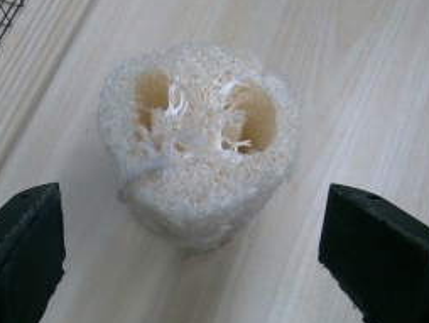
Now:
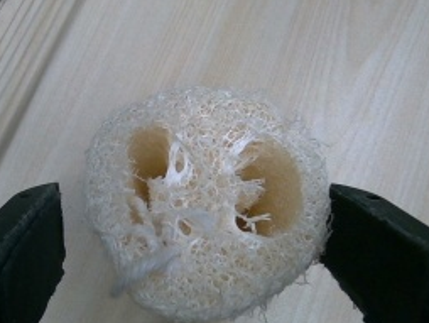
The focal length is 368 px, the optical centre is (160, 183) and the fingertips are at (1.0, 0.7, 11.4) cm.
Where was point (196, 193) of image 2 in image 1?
[189, 121]
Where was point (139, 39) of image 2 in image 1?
[148, 27]
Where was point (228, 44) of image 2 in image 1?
[228, 31]
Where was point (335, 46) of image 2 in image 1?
[324, 31]
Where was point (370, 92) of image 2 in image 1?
[357, 72]
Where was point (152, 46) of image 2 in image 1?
[160, 33]
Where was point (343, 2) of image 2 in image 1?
out of view
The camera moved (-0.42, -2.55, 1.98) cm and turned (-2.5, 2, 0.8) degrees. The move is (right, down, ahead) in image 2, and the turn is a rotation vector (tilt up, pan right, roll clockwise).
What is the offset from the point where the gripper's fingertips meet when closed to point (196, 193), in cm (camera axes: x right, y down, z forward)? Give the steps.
In image 1: (189, 121)
Lens distortion: small
Without the rotation = (189, 121) rotated by (2.5, -2, -0.8) degrees = (175, 104)
Parallax in y = 104 - 193 = -89 px
Pixels from centre = 104 - 183 = -79 px
Depth = (focal length * move down - pixels from centre * move ahead) / parallax = (368 * (-2.55) - (-79) * 1.98) / (-89) = (-938.4 - (-156.42)) / (-89) = -781.98 / (-89) = 8.8 cm
Right of the camera = (x - centre x) * depth / focal length = (196 - 160) * 8.8 / 368 = 0.9 cm
Down from the camera = (y - centre y) * depth / focal length = (193 - 183) * 8.8 / 368 = 0.2 cm
Offset = (right, down, depth) - fingertips = (0.9, 0.2, 8.8) - (1.0, 0.7, 11.4) = (-0.1, -0.5, -2.6) cm
If I closed now, would that point be between the fingertips? maybe
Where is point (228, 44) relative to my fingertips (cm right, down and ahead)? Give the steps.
In image 1: (228, 31)
Lens distortion: small
Without the rotation = (228, 31) rotated by (2.5, -2, -0.8) degrees = (214, 12)
Parallax in y = 12 - 44 = -32 px
Pixels from centre = 12 - 183 = -171 px
Depth = (focal length * move down - pixels from centre * move ahead) / parallax = (368 * (-2.55) - (-171) * 1.98) / (-32) = (-938.4 - (-338.58)) / (-32) = -599.82 / (-32) = 18.7 cm
Right of the camera = (x - centre x) * depth / focal length = (228 - 160) * 18.7 / 368 = 3.5 cm
Down from the camera = (y - centre y) * depth / focal length = (44 - 183) * 18.7 / 368 = -7.1 cm
Offset = (right, down, depth) - fingertips = (3.5, -7.1, 18.7) - (1.0, 0.7, 11.4) = (2.5, -7.8, 7.3) cm
If I closed now, would that point be between the fingertips? no
